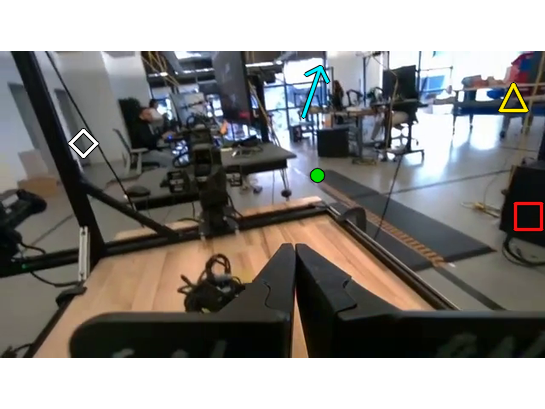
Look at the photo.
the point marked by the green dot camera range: 4.59 m
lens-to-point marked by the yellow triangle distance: 5.35 m
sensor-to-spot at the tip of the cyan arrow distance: 5.72 m
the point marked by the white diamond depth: 5.09 m
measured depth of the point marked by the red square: 2.17 m
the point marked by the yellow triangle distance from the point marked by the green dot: 4.33 m
